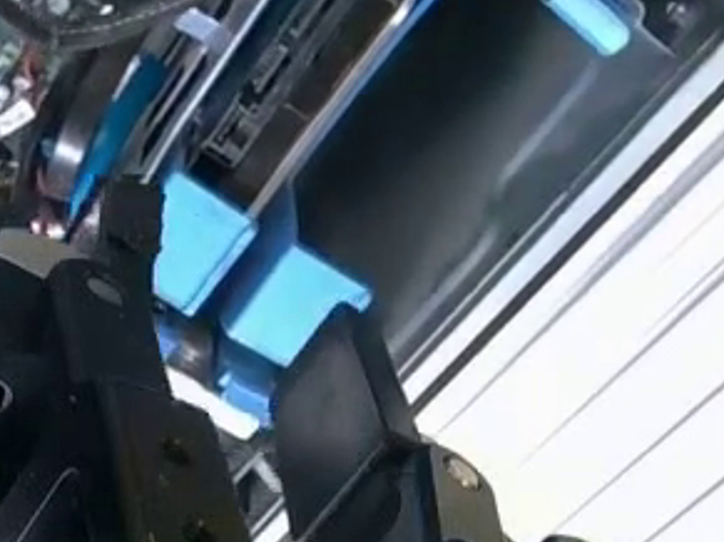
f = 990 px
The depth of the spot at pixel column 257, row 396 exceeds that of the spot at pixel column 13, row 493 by 12 centimetres.
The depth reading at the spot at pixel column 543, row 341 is 41 centimetres.
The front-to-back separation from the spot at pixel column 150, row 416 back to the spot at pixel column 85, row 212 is 15 centimetres.
